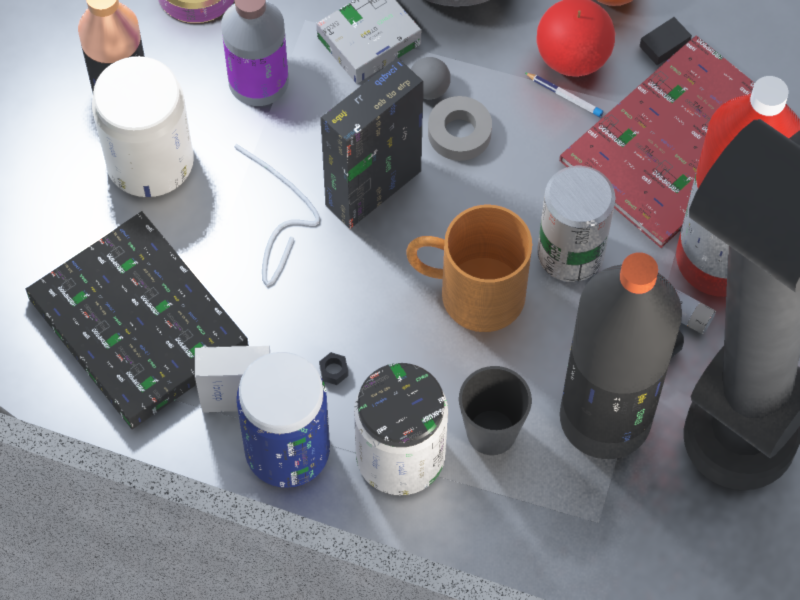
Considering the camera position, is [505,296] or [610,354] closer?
[610,354]

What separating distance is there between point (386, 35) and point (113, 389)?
1.535 feet

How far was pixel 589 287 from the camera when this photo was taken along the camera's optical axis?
1.84m

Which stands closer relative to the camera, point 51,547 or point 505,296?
point 51,547

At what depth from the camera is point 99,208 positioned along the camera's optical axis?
214.7 cm

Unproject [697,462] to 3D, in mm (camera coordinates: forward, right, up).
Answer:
(2014, 277, -151)

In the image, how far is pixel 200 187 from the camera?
215.8 cm

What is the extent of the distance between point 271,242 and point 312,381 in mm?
257

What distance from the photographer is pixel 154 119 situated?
203.8 centimetres

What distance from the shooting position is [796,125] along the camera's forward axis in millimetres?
1894

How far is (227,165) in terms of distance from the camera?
2.17m

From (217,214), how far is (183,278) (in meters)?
0.09

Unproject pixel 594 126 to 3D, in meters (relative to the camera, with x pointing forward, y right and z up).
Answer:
(2.175, 0.196, 0.175)

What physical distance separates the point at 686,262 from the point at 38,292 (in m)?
0.62

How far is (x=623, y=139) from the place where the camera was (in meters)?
2.17

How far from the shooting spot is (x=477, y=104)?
7.146ft

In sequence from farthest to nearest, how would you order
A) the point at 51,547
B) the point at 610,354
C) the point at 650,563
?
the point at 650,563
the point at 610,354
the point at 51,547
